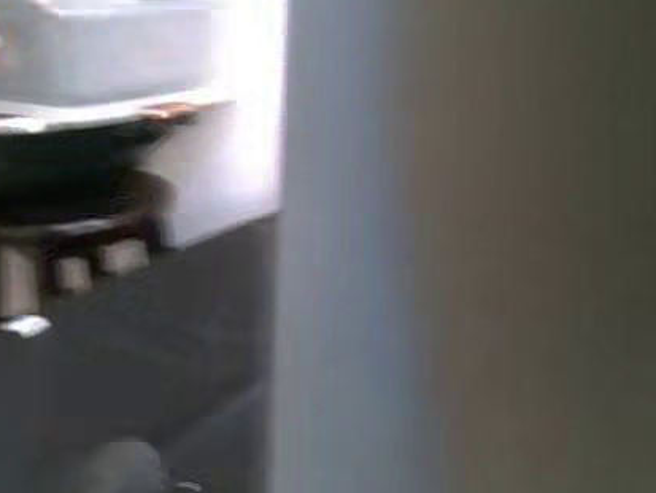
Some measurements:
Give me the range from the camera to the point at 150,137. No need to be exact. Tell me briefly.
28 inches or so.
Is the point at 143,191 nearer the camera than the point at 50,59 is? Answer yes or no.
no
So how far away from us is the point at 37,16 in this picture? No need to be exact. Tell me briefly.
I'd estimate 25 inches.
